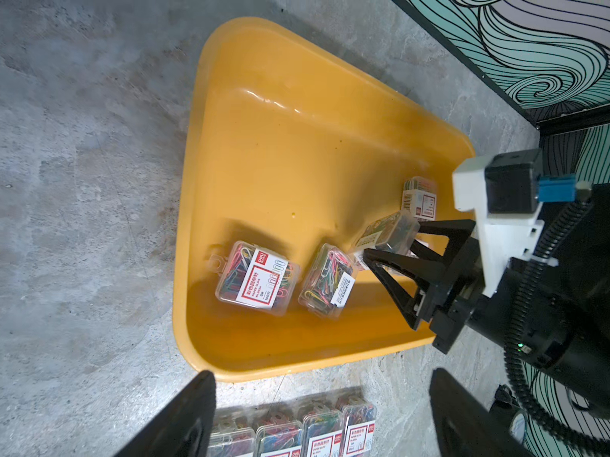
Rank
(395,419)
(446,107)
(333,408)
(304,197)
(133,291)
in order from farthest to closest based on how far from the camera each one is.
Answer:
(446,107) > (395,419) > (333,408) > (304,197) > (133,291)

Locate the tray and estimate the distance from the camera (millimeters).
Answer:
(266, 183), 267 millimeters

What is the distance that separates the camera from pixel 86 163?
0.201m

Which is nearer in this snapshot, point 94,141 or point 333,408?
point 94,141

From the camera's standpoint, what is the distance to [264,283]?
0.242 metres

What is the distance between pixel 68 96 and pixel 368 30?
31.8cm

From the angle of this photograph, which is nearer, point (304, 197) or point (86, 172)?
point (86, 172)

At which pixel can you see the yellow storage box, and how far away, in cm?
[277,157], 27.1 cm

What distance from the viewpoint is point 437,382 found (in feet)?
0.273

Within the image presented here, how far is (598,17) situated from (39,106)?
2.288ft

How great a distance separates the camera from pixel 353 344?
25.6 centimetres

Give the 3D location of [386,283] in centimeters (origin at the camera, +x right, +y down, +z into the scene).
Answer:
(8.3, 5.3, 25.4)

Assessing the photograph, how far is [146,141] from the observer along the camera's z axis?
0.717 ft

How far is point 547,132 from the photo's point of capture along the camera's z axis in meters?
0.616

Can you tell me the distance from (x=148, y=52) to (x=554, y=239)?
32.4 cm

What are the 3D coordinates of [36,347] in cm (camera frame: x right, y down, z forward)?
(-18.7, 7.8, 19.0)

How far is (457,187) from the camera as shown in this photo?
0.547 ft

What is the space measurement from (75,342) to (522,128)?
2.589 feet

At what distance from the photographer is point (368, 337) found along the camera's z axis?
279 millimetres
